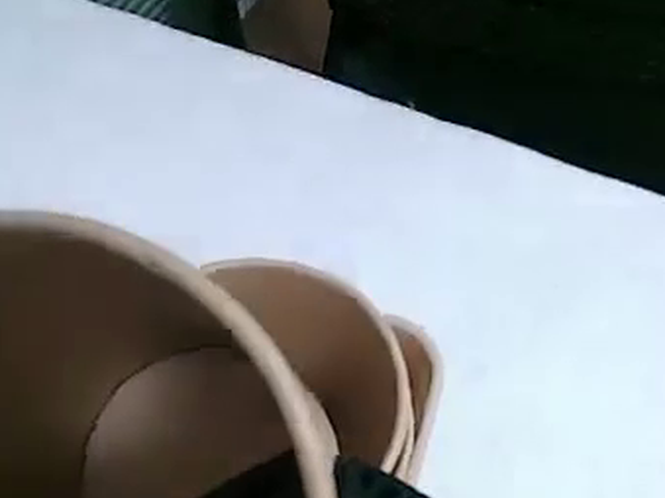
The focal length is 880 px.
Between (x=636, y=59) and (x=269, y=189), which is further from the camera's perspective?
(x=636, y=59)

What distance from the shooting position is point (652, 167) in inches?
29.93

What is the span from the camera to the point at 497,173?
1.494 feet

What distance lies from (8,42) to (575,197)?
0.328 meters

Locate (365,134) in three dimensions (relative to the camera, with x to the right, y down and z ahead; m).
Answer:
(0.018, -0.060, 0.475)

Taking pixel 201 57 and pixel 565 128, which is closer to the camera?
pixel 201 57

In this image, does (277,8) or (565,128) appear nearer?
(565,128)

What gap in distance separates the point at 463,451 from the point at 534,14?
1.421 ft

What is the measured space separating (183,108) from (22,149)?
0.280ft

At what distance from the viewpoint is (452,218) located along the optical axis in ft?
1.439

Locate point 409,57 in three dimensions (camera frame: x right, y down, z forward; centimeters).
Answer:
(6.6, -16.3, 77.5)

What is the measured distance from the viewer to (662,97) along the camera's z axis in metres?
0.703

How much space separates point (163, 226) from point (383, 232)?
0.354 ft

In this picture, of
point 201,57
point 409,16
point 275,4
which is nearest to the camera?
point 201,57

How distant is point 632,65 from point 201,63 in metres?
0.352

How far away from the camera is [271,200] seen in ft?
1.474

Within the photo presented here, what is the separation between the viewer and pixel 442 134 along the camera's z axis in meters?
0.472

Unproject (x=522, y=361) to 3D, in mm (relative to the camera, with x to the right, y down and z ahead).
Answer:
(85, 50, 388)

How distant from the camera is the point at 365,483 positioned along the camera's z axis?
12.6 centimetres

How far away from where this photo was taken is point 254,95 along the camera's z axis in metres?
0.496

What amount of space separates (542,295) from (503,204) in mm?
56

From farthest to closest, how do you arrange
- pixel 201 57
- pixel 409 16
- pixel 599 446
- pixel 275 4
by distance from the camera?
pixel 275 4
pixel 409 16
pixel 201 57
pixel 599 446

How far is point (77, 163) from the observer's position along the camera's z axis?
1.536 feet
